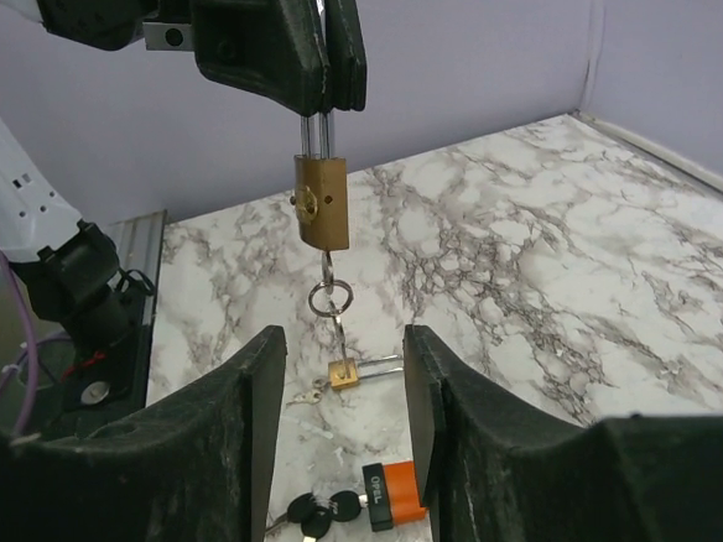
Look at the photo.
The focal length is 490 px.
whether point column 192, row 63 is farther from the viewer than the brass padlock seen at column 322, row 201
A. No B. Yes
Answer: B
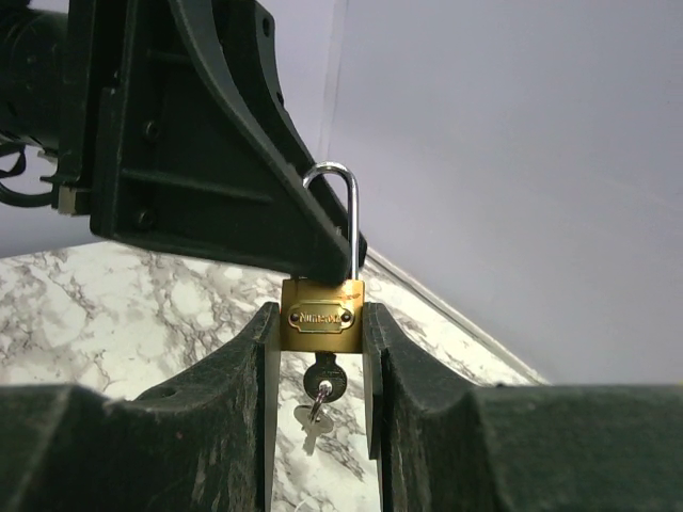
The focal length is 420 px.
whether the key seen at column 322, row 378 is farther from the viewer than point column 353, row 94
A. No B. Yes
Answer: A
